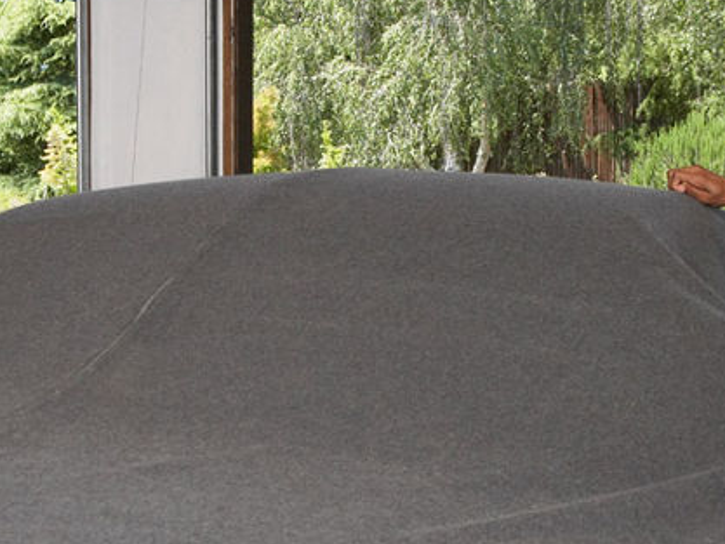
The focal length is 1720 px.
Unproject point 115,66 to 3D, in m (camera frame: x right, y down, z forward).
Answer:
(-1.09, -0.90, 7.55)

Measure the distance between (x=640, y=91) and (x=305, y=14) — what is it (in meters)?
2.80

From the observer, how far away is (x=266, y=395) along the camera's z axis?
2383 mm

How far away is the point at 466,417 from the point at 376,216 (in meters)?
0.55

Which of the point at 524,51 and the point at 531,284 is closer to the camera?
the point at 531,284

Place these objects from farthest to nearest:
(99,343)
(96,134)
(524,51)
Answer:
(524,51) → (96,134) → (99,343)

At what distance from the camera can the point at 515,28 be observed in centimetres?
1389

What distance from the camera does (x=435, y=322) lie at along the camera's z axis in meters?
2.51

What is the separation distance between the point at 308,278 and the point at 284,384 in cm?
27

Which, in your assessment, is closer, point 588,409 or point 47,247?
point 588,409

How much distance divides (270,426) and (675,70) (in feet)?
39.8

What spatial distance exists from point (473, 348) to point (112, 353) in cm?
53

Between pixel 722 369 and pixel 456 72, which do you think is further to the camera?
pixel 456 72

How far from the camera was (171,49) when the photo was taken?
745cm

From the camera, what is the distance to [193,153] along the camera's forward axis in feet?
24.2

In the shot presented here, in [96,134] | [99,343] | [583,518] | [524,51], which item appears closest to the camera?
[583,518]

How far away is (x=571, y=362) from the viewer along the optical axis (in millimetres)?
2435

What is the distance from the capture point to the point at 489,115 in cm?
1388

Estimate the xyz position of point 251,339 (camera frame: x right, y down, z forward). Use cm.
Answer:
(-16, 10, 251)

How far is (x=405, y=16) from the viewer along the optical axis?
46.2 feet

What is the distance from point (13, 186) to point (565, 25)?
1171 centimetres

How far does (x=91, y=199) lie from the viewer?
2986 mm

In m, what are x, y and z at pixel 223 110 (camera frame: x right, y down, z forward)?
(-0.61, -0.70, 7.47)
